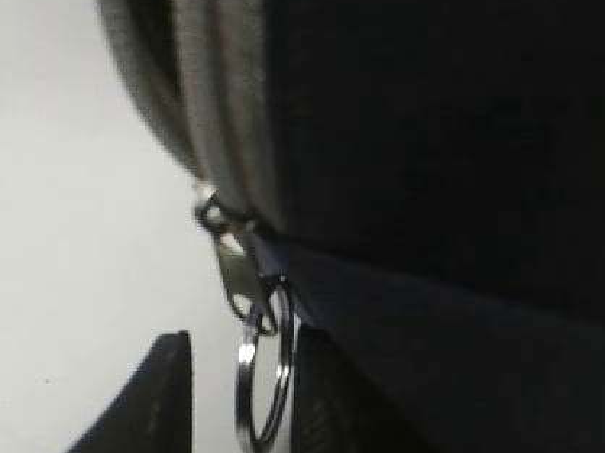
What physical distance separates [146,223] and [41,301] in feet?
0.132

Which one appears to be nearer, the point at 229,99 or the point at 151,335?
the point at 229,99

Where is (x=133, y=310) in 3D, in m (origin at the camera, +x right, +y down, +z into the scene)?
(-0.049, 0.025, 0.204)

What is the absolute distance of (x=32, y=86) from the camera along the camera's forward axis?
0.279 m

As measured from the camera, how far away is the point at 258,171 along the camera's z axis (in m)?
0.074

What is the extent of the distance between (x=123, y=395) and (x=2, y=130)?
0.202 m

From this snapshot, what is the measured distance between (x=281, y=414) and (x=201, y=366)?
27mm

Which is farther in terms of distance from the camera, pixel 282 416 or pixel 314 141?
pixel 282 416

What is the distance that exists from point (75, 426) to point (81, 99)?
0.447 feet

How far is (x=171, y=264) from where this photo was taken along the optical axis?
213 mm

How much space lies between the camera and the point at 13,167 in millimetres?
251

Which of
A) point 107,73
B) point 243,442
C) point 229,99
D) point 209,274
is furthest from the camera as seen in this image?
point 107,73

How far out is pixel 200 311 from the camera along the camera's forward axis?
0.201 m

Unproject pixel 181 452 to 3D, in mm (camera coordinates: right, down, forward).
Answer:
(-18, 33, 102)

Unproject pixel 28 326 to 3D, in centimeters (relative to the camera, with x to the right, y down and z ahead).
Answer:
(-8.1, 3.0, 20.5)

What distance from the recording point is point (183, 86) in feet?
0.232

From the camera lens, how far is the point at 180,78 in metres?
0.070

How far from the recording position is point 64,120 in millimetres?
263

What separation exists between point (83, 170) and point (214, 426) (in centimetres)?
11.1

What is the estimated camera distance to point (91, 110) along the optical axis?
0.265 m

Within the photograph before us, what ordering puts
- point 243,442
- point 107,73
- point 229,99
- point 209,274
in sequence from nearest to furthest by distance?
point 229,99
point 243,442
point 209,274
point 107,73

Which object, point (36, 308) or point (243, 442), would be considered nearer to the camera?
point (243, 442)
